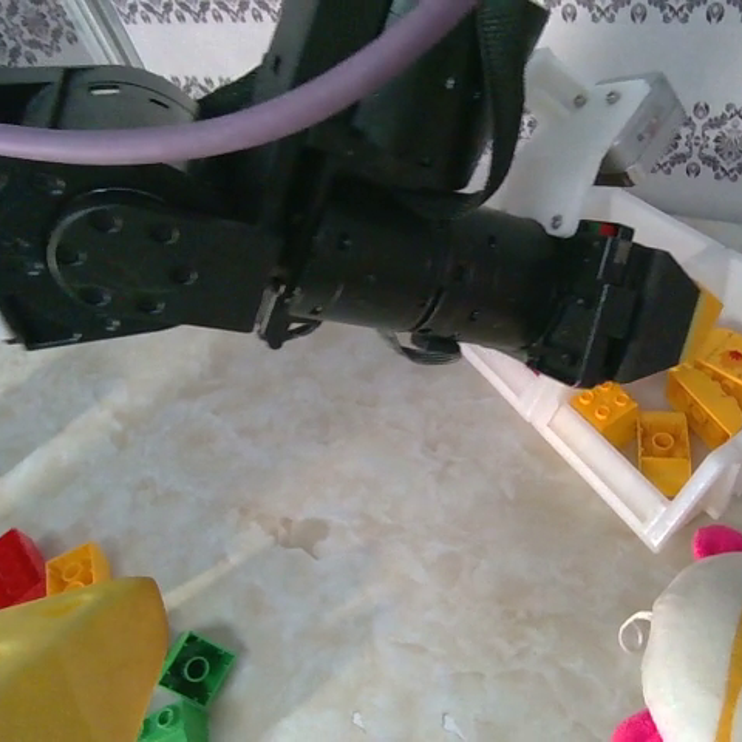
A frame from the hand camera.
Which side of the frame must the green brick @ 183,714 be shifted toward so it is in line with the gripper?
Right.
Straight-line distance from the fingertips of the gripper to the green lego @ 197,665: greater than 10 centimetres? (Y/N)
Y.
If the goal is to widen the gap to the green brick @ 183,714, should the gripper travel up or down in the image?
Up.
